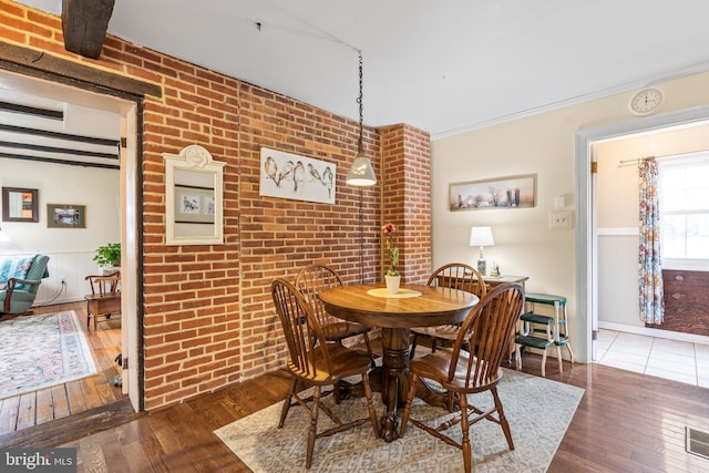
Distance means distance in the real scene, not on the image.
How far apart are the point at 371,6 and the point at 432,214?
271 centimetres

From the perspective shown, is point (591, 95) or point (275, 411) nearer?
point (275, 411)

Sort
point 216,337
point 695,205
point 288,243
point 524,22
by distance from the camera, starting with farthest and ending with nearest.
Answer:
point 695,205 > point 288,243 > point 216,337 > point 524,22

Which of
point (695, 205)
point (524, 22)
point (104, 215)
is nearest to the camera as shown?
point (524, 22)

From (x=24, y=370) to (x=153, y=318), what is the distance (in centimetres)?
177

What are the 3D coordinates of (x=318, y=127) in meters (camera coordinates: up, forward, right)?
(1.09, 3.28, -0.36)

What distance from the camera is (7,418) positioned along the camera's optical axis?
2.12 metres

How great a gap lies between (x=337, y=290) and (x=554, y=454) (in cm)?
159

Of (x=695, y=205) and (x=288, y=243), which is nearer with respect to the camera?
(x=288, y=243)

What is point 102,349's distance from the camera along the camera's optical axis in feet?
11.2

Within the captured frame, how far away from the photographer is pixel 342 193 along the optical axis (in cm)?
354

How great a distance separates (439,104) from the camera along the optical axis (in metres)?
3.17

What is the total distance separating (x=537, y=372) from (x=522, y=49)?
2588mm

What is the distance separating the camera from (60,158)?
220 inches

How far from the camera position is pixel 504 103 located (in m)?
3.15

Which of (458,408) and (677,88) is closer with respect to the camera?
(458,408)

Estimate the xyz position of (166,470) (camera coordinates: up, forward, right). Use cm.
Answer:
(-120, 168, -97)

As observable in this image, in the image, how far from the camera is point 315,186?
3.24m

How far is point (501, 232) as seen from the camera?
356 centimetres

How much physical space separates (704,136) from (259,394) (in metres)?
5.28

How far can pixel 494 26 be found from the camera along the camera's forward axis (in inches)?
77.6

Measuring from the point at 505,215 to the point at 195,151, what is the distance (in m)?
3.05

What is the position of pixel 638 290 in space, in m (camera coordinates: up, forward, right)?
(-0.66, 3.99, 3.48)
